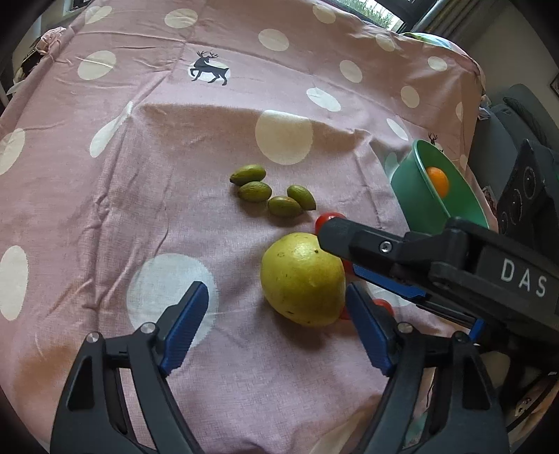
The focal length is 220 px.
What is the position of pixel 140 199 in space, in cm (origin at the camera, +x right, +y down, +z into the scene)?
(-10.8, -2.3, 13.9)

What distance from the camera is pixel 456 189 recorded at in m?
0.273

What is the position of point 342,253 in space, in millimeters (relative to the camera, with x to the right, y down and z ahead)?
(29, 12, 96)

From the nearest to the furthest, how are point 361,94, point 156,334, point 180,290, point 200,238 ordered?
point 156,334 < point 180,290 < point 200,238 < point 361,94

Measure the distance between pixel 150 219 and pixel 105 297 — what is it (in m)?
0.068

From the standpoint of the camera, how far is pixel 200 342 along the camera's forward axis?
12.2 cm

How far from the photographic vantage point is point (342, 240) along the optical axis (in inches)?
3.86

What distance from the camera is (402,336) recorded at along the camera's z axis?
0.216 ft

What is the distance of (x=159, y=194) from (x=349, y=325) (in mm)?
190

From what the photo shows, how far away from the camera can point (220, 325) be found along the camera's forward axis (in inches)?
5.20

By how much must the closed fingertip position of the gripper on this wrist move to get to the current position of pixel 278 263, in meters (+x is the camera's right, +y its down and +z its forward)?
(-0.001, -0.014, -0.007)

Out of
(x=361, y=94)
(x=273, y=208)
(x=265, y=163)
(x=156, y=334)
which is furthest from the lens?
(x=361, y=94)

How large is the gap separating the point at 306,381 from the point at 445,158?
365mm

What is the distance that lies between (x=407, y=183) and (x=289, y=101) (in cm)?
20.4

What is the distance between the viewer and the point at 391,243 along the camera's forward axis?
0.077 meters

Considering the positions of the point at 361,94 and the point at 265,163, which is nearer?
the point at 265,163

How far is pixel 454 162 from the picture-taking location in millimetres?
465

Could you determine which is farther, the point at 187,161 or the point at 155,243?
the point at 187,161

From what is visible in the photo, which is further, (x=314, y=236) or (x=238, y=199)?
(x=238, y=199)

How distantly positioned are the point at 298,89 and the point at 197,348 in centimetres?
38.0

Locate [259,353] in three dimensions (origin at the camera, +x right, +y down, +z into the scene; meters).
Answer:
(-0.014, 0.085, 0.128)

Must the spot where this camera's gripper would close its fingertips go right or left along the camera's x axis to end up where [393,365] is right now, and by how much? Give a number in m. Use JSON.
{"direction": "right", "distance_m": 0.041}

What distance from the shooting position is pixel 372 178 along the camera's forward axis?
0.731ft

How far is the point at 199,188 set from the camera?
170mm

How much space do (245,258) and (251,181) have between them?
2.63 inches

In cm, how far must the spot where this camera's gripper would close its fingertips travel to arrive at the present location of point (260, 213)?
7.3

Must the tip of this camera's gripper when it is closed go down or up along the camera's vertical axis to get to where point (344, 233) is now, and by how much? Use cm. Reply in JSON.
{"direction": "up", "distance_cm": 3.3}
